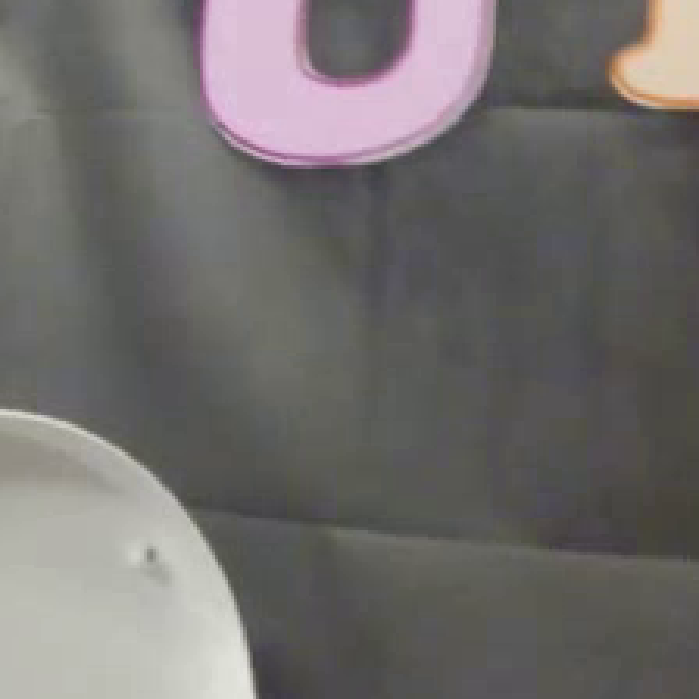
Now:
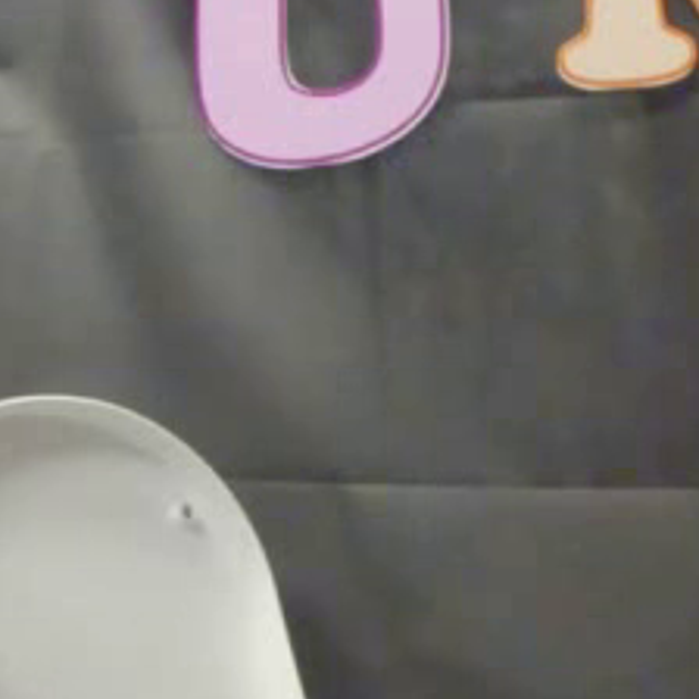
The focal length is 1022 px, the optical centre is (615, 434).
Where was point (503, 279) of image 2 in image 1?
[524, 310]
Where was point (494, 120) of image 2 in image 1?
[531, 130]
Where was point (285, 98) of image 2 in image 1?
[298, 85]
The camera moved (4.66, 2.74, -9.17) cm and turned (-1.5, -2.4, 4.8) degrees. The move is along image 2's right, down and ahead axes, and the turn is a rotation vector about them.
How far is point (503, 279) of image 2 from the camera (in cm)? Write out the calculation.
Same point in image 1: (524, 310)
Lens distortion: too large to triangulate
Depth ≈ 81.9 cm
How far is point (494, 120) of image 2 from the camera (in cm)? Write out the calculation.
Same point in image 1: (531, 130)
Lens distortion: too large to triangulate
Depth ≈ 80.7 cm
